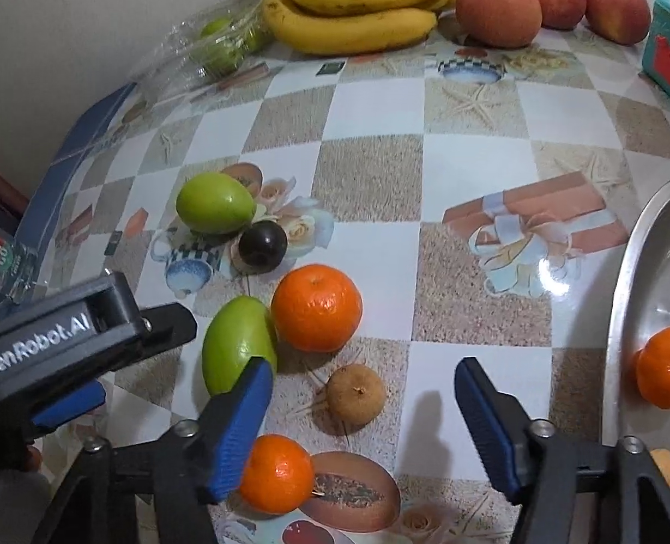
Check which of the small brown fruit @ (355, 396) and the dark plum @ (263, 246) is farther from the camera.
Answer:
the dark plum
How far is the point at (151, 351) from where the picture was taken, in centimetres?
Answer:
11.1 centimetres
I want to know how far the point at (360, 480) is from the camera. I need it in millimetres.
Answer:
129 millimetres
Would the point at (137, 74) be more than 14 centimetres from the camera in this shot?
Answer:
yes
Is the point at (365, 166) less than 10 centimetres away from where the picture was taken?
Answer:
no
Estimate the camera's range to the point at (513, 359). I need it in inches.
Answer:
5.1 inches
